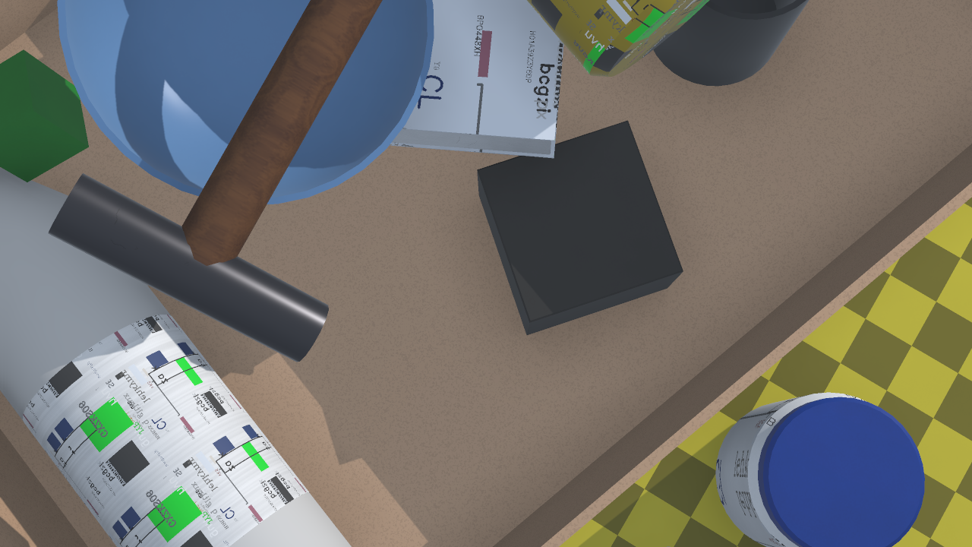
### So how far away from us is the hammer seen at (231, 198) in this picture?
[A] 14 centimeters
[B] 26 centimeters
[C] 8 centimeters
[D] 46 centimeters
D

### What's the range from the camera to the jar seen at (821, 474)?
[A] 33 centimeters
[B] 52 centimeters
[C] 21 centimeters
B

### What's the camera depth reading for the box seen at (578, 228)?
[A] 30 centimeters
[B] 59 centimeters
B

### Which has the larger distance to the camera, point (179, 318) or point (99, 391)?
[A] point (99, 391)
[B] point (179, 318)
B

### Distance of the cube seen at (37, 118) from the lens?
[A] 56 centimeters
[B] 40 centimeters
A

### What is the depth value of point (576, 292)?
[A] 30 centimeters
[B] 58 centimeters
B

